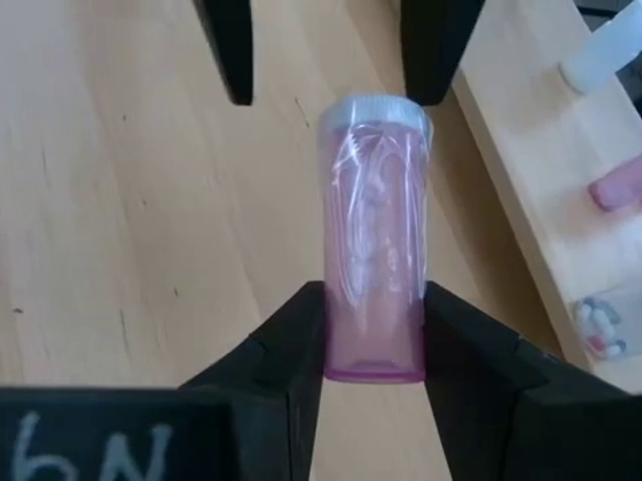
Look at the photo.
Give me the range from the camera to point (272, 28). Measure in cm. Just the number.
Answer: 29.2
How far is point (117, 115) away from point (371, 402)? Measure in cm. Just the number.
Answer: 19.1
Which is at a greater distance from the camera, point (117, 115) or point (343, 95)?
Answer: point (343, 95)
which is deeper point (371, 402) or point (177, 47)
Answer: point (177, 47)
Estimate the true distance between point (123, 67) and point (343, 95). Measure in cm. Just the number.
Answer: 13.5
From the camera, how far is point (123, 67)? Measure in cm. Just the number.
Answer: 23.2
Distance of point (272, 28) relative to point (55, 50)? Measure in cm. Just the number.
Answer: 13.3
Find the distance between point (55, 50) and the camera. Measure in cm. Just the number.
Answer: 22.0
